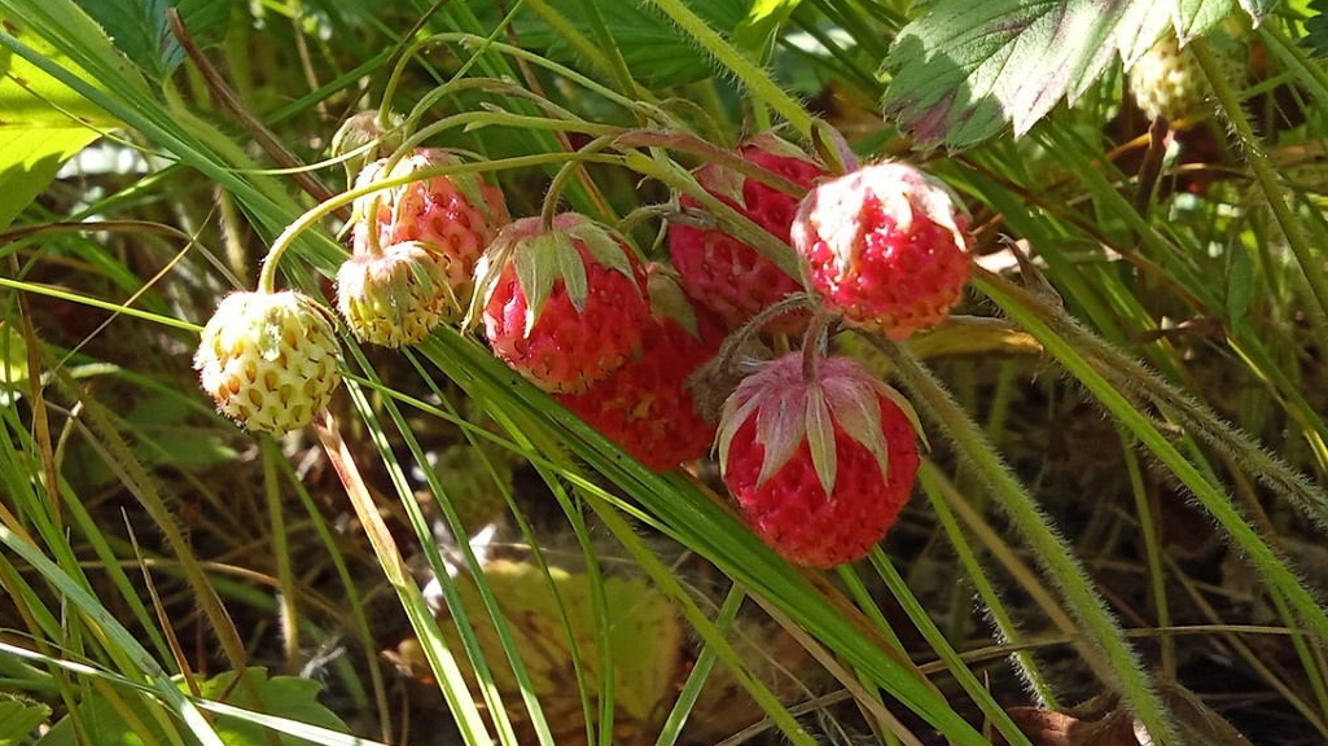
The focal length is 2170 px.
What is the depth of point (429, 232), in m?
0.169
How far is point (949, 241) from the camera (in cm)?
14.5
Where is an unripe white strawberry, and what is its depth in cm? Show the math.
Position in the image: (270, 360)
Opposite edges: (231, 293), (306, 425)
Apparent size = sqrt((306 - 231)^2 + (425 - 293)^2) = 152 px
Actual size: about 1.1 cm
Distance = focal length * actual size / apparent size = 2170 * 1.1 / 152 = 15.7 cm
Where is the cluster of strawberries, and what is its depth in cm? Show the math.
Position in the image: (651, 321)
Opposite edges: (233, 297), (937, 321)
Apparent size = sqrt((937 - 233)^2 + (321 - 297)^2) = 704 px
Actual size: about 5.2 cm
Distance = focal length * actual size / apparent size = 2170 * 5.2 / 704 = 16.0 cm
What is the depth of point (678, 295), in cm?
17.2
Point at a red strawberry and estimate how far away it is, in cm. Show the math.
Position in the image: (819, 457)
Opposite edges: (781, 356), (855, 558)
Apparent size = sqrt((855 - 781)^2 + (558 - 356)^2) = 215 px
Actual size: about 1.6 cm
Distance = focal length * actual size / apparent size = 2170 * 1.6 / 215 = 16.1 cm
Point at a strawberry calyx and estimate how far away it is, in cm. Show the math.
Position in the image: (809, 413)
Opposite edges: (719, 420), (912, 408)
Apparent size = sqrt((912 - 719)^2 + (420 - 408)^2) = 193 px
Actual size: about 1.4 cm
Distance = focal length * actual size / apparent size = 2170 * 1.4 / 193 = 15.7 cm
